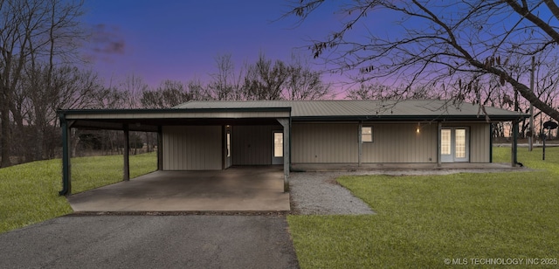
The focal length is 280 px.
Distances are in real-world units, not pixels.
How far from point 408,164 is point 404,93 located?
37.9ft

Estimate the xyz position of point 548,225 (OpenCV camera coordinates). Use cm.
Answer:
(452, 154, 474)

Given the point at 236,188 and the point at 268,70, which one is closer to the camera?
the point at 236,188

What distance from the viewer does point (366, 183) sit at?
890cm

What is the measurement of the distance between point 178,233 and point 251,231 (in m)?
1.19

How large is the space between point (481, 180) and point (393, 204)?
5044 mm

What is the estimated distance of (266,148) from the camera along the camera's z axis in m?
14.9

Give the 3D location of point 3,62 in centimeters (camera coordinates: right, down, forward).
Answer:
(-1934, -506, 1978)

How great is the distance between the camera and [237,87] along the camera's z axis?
28250mm

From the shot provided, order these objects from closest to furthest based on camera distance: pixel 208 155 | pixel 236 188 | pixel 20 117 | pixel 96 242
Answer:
pixel 96 242 < pixel 236 188 < pixel 208 155 < pixel 20 117

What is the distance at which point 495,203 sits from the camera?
247 inches

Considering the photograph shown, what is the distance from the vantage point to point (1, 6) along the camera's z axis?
1902cm

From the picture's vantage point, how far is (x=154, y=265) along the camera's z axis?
350cm

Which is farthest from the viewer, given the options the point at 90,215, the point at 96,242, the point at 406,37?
the point at 90,215

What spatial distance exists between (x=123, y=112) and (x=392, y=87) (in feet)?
22.4

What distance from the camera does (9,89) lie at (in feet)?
63.8

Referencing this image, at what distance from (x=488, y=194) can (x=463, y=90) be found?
630cm

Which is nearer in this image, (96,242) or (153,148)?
(96,242)

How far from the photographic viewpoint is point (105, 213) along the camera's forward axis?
19.3 feet

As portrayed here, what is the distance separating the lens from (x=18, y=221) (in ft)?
17.5

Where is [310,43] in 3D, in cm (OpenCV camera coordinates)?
(33, -96, 296)

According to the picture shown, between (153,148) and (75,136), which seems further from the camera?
(153,148)

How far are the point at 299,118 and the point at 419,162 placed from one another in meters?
6.47
